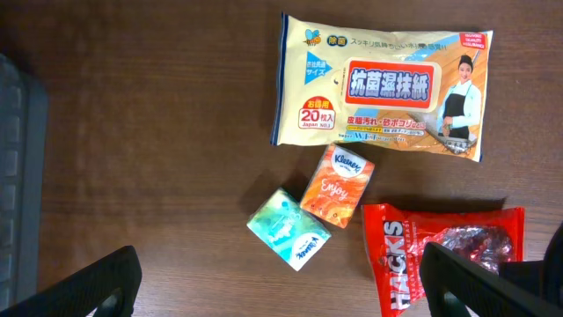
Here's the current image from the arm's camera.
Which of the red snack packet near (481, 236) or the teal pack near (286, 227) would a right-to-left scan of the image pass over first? the red snack packet
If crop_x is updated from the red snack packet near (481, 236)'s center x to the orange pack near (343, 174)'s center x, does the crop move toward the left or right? left
